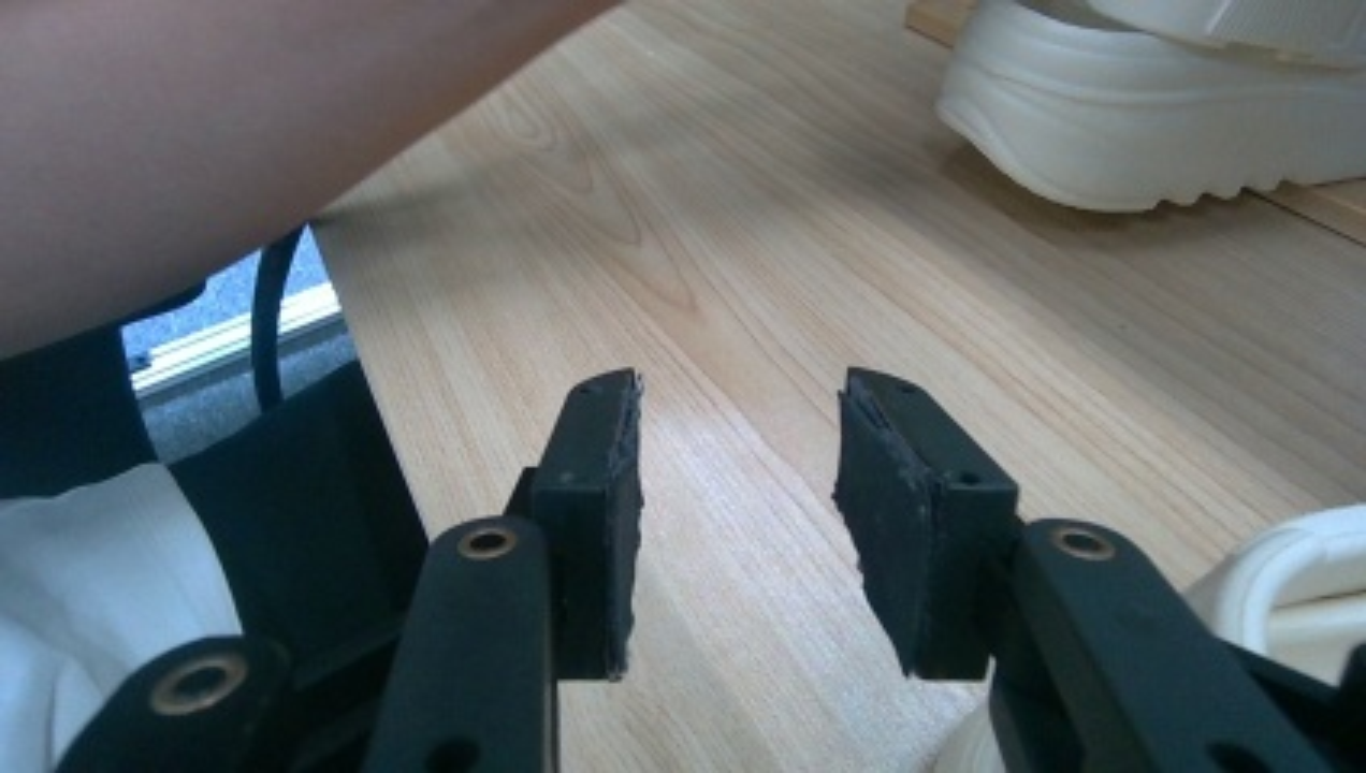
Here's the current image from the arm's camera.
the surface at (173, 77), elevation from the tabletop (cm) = 8.0
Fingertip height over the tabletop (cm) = 6.9
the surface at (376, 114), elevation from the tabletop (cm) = 5.6
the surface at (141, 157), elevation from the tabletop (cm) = 6.4
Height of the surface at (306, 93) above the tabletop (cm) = 6.8
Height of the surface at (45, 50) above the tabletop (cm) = 9.0
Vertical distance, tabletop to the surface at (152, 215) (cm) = 4.8
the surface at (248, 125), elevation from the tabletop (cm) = 6.4
